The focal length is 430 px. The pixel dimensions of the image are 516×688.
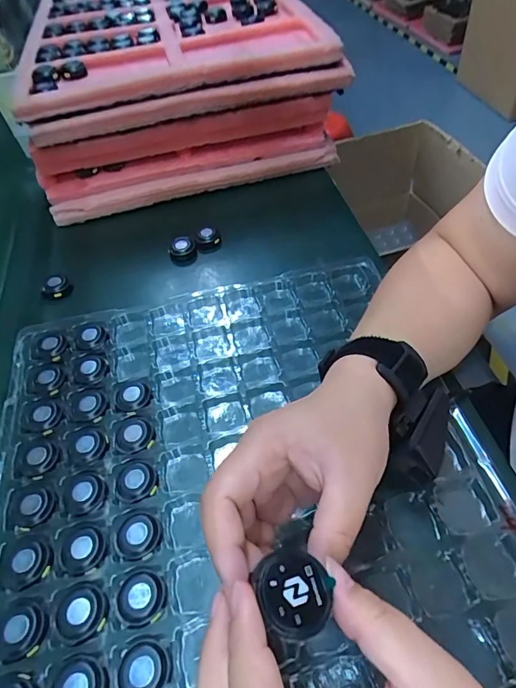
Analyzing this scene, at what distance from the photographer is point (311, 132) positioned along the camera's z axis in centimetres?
55.2

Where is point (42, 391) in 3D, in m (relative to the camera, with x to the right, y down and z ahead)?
(-0.186, 0.040, 0.380)

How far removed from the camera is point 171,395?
39.1 cm

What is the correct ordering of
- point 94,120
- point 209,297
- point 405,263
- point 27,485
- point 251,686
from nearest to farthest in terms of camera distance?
point 251,686 → point 27,485 → point 405,263 → point 209,297 → point 94,120

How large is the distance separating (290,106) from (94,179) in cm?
26.2

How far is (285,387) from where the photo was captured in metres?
0.366

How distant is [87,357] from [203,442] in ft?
0.470

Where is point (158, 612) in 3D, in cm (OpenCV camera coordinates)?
(-6.0, 16.3, 27.1)

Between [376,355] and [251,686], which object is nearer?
[251,686]

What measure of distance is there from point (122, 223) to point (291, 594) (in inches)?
20.30

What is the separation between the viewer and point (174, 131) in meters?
0.515

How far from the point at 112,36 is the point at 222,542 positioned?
2.202 feet

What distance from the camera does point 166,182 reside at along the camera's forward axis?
548mm

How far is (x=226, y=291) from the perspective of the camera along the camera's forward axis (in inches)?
17.08

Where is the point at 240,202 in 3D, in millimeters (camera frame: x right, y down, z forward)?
(-23, -190, 573)

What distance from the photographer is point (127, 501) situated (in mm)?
314

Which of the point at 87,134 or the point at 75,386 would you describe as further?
the point at 87,134

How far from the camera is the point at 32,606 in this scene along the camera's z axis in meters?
0.278

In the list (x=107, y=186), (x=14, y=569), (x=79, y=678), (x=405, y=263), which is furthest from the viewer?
(x=107, y=186)

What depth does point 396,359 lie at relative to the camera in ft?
0.889

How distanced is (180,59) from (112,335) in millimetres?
391

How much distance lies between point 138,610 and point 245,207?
46.1cm

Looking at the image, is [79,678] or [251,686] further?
[79,678]
